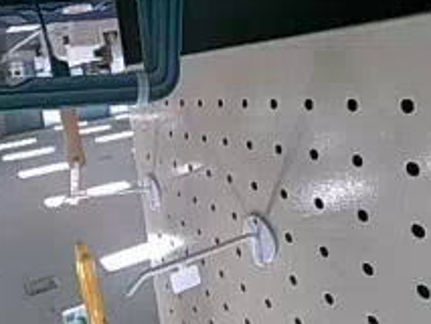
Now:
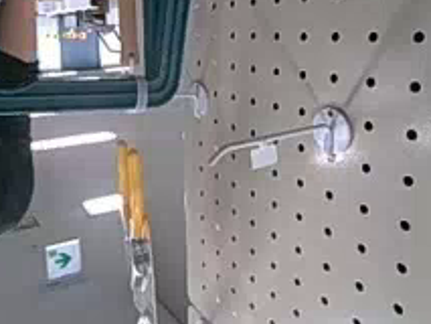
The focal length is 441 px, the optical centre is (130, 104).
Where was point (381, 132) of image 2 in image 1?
[299, 245]
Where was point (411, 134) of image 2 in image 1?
[323, 251]
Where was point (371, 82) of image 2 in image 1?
[283, 193]
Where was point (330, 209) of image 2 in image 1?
[271, 318]
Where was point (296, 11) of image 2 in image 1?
[215, 116]
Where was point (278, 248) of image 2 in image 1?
out of view
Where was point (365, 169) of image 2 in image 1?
[292, 280]
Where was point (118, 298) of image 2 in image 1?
out of view
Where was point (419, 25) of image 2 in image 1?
[312, 142]
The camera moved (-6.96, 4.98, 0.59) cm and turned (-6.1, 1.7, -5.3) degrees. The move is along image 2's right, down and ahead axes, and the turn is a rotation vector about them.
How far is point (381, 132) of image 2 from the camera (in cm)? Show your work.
Match in image 1: (299, 245)
Lens distortion: small
Corrected for the turn = (299, 245) rotated by (6.1, -1.7, 5.3) degrees = (268, 207)
Parallax in x = 268 − 381 = -113 px
Pixels from centre = 268 − 130 = 138 px
Depth = (focal length × move right − pixels from centre × move ahead) ÷ parallax = (441 × (-6.96) − 138 × 0.59) ÷ (-113) = (-3069.36 − 81.42) ÷ (-113) = -3150.78 ÷ (-113) = 27.9 cm
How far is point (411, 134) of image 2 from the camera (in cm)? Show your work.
Match in image 1: (323, 251)
Lens distortion: small
Corrected for the turn = (323, 251) rotated by (6.1, -1.7, 5.3) degrees = (290, 215)
Parallax in x = 290 − 411 = -121 px
Pixels from centre = 290 − 130 = 160 px
Depth = (focal length × move right − pixels from centre × move ahead) ÷ parallax = (441 × (-6.96) − 160 × 0.59) ÷ (-121) = (-3069.36 − 94.4) ÷ (-121) = -3163.76 ÷ (-121) = 26.1 cm
